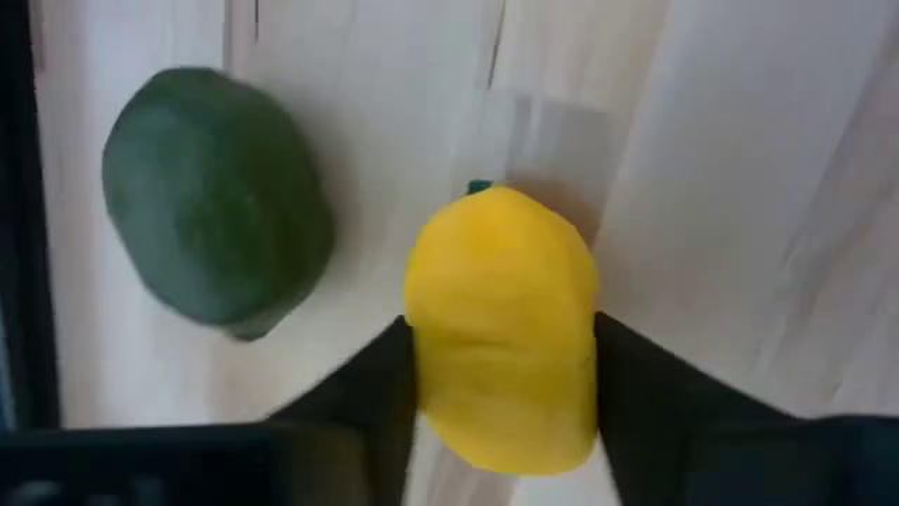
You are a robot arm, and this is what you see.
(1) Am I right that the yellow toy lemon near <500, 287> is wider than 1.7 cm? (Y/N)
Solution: Y
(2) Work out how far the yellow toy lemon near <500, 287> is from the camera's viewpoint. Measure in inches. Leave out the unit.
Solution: 3.5
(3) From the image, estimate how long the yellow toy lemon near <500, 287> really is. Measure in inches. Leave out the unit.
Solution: 2.4
